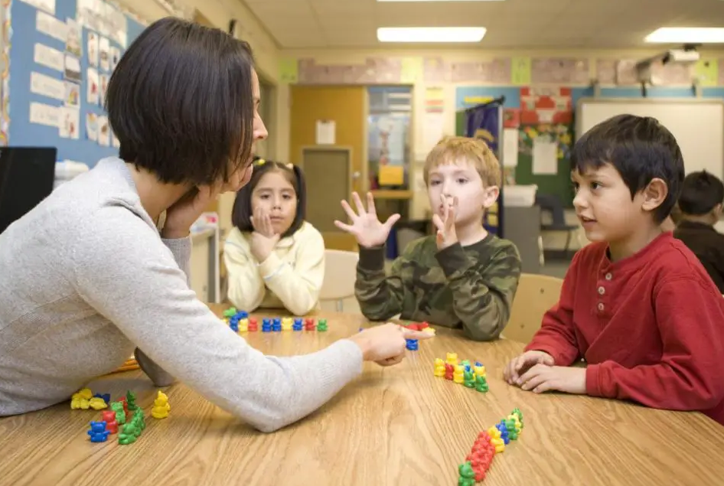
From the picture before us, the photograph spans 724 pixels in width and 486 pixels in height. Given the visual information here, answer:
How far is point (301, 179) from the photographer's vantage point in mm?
2251

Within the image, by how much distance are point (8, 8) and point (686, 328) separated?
8.24 feet

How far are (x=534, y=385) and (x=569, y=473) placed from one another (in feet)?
1.12

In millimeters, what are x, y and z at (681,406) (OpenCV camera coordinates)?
(527, 269, 1015)

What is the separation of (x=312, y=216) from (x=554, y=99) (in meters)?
3.04

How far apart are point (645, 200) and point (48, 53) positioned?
8.07ft

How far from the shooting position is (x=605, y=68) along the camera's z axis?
692cm

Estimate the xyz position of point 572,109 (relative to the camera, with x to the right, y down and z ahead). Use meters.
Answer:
(2.35, -1.50, 6.88)

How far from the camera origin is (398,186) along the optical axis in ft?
23.1

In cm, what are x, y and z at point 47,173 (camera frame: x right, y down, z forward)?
(-111, -25, 217)

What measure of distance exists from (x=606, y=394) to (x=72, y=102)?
2.66 metres

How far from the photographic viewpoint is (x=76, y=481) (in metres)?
0.72

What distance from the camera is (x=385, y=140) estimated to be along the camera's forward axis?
707 cm

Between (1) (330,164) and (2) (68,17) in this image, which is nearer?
(2) (68,17)

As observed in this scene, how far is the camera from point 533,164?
6.87m

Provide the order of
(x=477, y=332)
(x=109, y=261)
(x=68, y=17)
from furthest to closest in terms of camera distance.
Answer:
(x=68, y=17)
(x=477, y=332)
(x=109, y=261)

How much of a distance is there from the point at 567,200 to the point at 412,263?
5.40 meters

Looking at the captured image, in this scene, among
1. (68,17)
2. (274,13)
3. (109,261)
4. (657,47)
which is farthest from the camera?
(657,47)

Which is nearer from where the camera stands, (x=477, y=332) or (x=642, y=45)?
(x=477, y=332)

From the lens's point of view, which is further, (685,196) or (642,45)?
(642,45)

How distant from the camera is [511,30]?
20.3ft

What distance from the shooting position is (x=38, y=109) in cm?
257

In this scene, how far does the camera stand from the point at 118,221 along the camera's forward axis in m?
0.82
